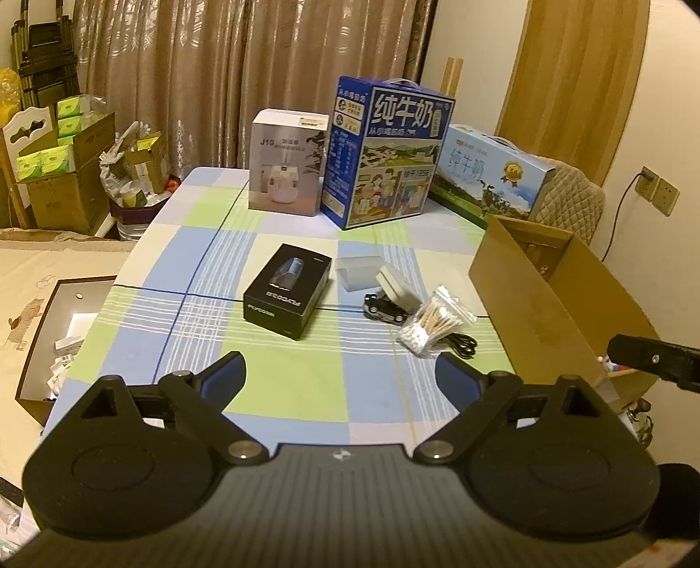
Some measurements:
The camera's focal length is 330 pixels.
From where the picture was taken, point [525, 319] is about 15.3in away.
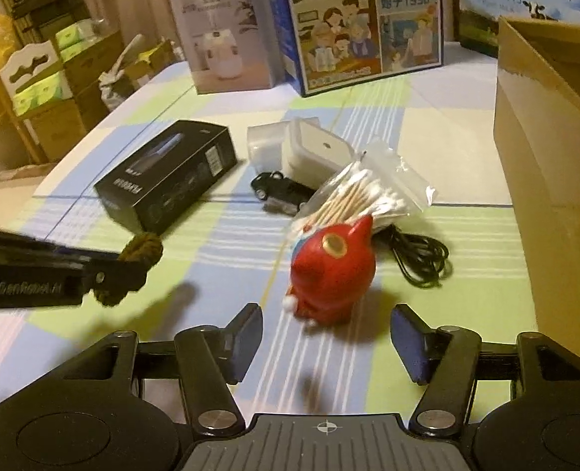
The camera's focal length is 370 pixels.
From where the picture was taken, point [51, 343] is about 9.7in away.
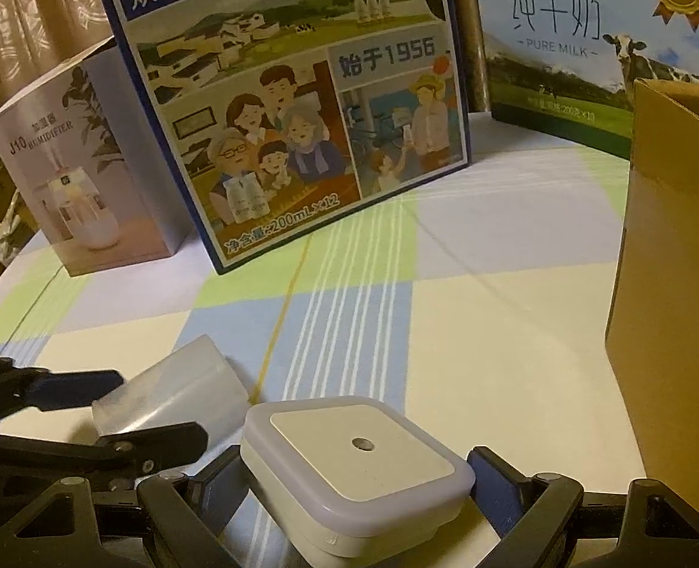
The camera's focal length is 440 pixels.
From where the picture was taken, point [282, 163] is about 11.4in away.
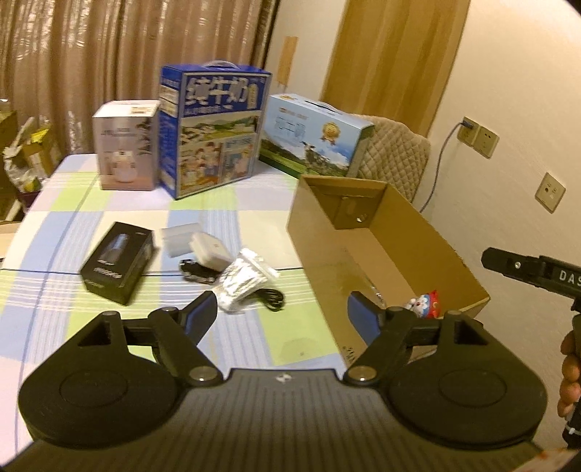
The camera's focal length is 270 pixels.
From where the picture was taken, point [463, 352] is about 2.3in away.
